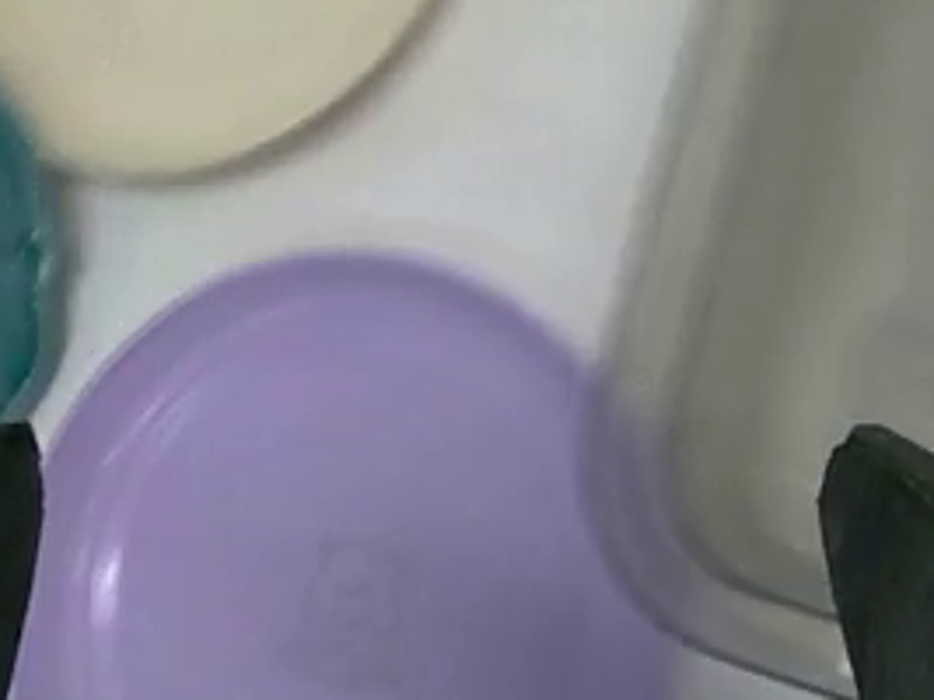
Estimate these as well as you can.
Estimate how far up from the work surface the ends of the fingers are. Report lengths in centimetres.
To bring its tips level with the work surface, the hand must descend 23.0 centimeters.
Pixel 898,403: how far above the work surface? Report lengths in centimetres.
Pixel 898,403 is 0.0 centimeters above the work surface.
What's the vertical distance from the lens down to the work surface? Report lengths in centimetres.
The camera is 36.9 centimeters above the work surface.
